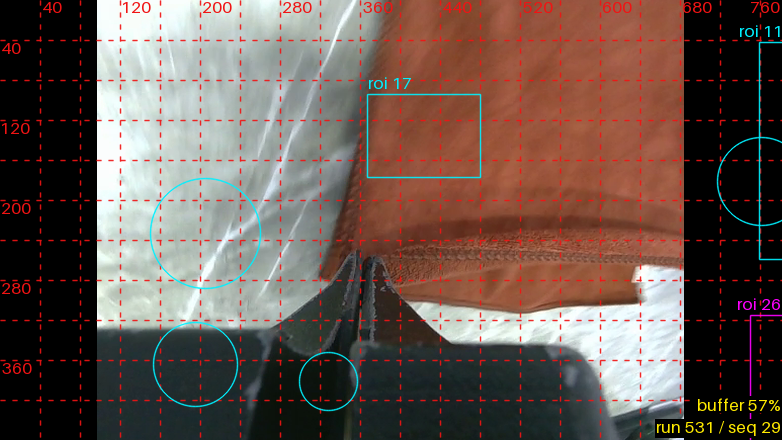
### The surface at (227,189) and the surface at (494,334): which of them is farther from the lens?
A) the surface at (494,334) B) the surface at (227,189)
A

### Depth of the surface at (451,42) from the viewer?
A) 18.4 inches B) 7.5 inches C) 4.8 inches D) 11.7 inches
B

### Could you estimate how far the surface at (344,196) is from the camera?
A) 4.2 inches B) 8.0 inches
B

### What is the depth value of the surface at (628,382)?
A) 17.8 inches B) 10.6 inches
A

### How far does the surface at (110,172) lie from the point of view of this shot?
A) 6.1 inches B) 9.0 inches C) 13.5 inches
A

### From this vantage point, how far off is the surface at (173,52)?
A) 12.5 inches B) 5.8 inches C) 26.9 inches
B

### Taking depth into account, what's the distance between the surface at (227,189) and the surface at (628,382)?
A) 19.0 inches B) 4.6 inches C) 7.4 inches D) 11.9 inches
A

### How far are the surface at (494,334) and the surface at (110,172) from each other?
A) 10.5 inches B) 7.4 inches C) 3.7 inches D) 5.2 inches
A

